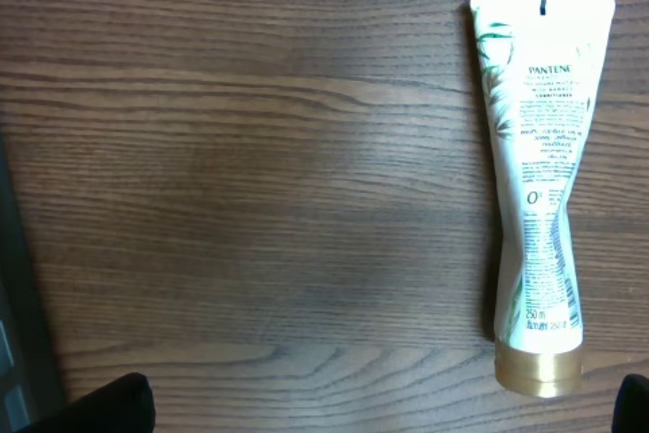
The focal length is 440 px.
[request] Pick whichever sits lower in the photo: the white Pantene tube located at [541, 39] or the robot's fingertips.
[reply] the robot's fingertips
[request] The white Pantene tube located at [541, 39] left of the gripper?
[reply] no
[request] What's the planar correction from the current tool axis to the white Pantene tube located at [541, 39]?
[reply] right by 84 millimetres / up by 68 millimetres
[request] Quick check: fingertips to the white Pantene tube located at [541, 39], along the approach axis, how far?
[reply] about 174 millimetres
